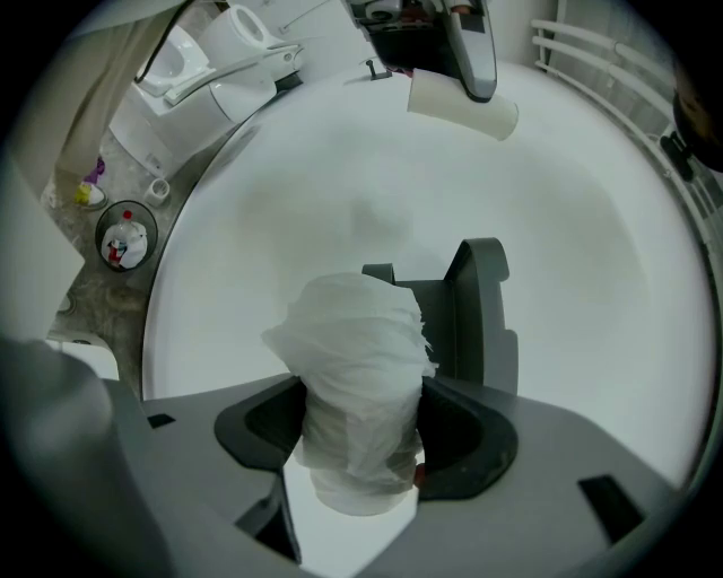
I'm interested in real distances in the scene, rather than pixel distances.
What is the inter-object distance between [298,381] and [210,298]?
0.326 metres

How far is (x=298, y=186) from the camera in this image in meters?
0.272

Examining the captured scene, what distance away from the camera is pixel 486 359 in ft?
0.236

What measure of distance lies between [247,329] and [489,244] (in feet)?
0.970

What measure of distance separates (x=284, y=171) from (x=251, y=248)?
7.43 inches

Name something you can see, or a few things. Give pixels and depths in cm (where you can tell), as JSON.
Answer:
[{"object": "dark grey holder", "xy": [480, 317], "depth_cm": 8.1}, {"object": "tube", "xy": [463, 107]}]

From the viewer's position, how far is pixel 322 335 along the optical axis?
0.078 m

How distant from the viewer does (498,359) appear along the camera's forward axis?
70 mm

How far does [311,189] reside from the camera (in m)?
0.261

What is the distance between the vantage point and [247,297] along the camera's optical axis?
0.236m

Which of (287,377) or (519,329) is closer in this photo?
(287,377)

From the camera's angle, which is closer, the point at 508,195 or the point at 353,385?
the point at 353,385

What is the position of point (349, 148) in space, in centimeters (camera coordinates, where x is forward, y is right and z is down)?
(27.6, -2.6, -26.8)

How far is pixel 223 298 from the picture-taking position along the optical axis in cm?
25.4

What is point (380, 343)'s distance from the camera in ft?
0.247

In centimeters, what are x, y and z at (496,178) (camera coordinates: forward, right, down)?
(18.7, 19.4, -15.8)

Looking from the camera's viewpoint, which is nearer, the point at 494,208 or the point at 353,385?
the point at 353,385

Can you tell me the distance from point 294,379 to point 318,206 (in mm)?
244
